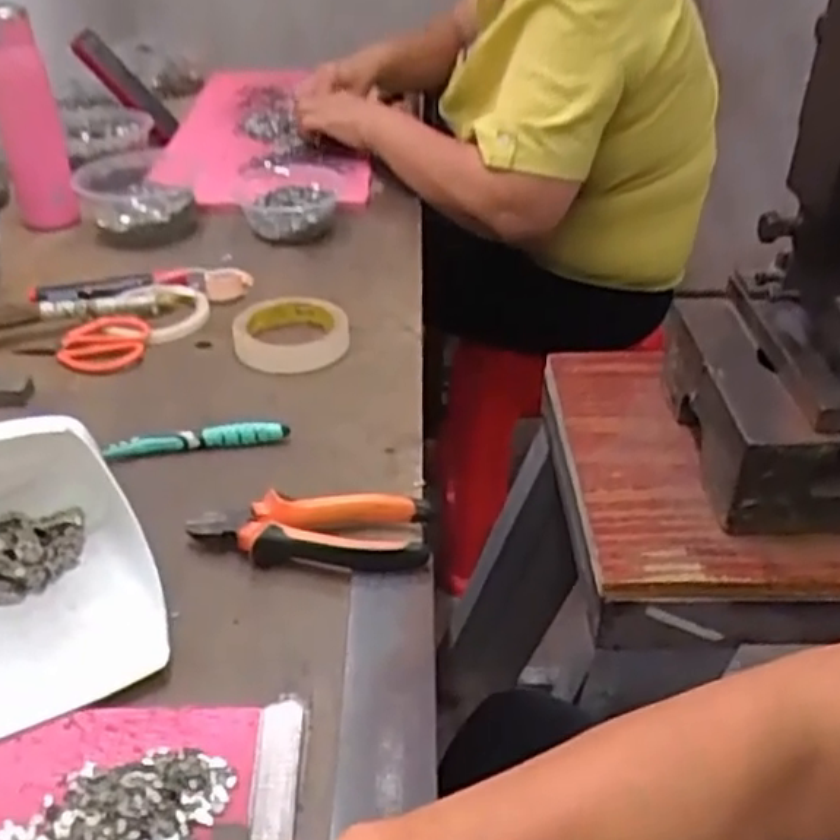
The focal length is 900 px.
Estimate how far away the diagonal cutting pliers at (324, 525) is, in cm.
56.5
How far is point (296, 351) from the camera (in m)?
0.778
